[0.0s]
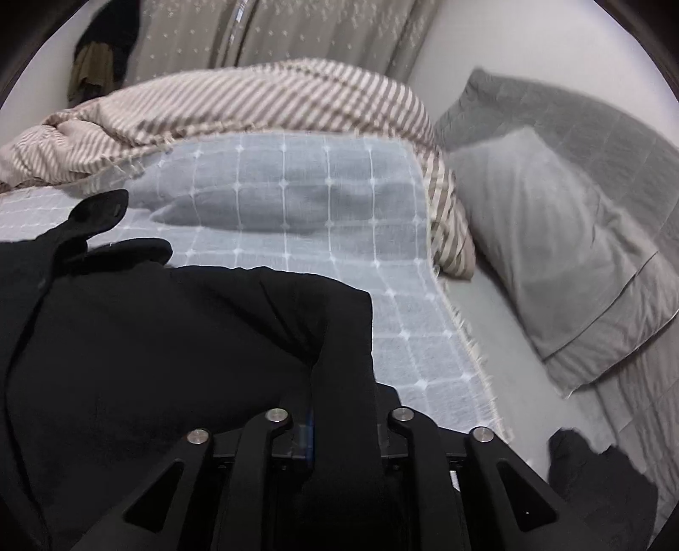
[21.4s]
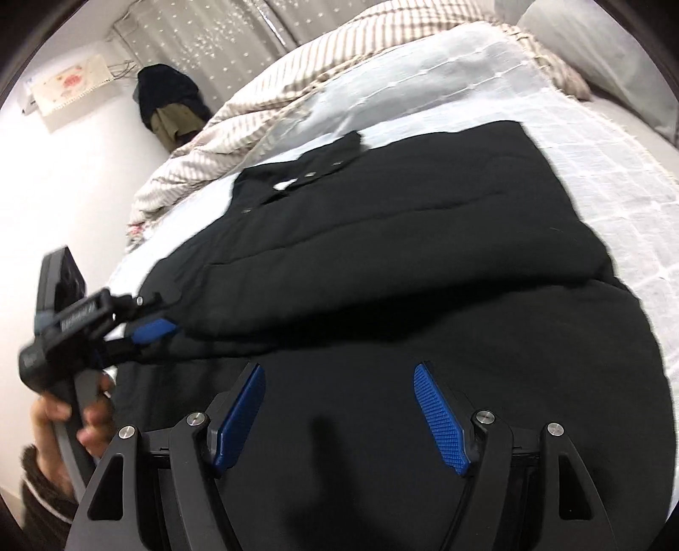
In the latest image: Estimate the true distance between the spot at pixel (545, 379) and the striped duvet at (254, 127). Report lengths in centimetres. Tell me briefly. ~71.6 centimeters
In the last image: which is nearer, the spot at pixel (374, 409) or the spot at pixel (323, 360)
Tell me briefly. the spot at pixel (374, 409)
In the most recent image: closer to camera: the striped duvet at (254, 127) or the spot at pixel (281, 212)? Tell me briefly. The spot at pixel (281, 212), it seems.
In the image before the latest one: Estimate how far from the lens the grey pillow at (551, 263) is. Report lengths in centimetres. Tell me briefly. Close to 35.4 centimeters.
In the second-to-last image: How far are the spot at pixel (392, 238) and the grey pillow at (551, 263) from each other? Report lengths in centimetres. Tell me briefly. Roughly 30.1 centimeters in a straight line.
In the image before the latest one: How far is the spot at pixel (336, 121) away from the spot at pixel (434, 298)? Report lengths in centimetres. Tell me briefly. About 35.7 centimeters.
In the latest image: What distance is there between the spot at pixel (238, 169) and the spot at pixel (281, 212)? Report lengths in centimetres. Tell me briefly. Roughly 55.6 centimeters.
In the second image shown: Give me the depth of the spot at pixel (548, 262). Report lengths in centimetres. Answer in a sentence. The camera is 11.0 centimeters from the spot at pixel (548, 262).
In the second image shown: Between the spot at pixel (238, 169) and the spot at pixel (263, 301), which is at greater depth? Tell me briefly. The spot at pixel (238, 169), I'd say.
